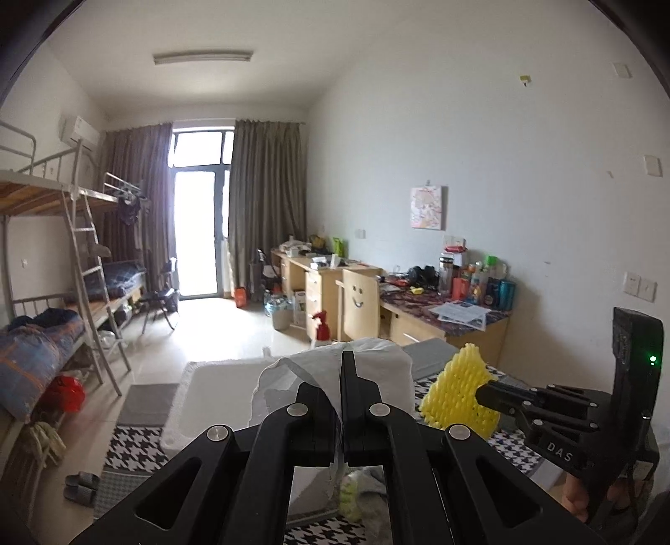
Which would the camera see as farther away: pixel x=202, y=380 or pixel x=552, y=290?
pixel x=552, y=290
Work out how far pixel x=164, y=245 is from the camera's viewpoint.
3.04 m
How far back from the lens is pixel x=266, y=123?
3.27 m
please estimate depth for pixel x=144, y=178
2.65 m
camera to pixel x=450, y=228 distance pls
1.50 m
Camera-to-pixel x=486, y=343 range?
1.08 m
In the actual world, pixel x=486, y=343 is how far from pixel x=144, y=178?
4.24 m
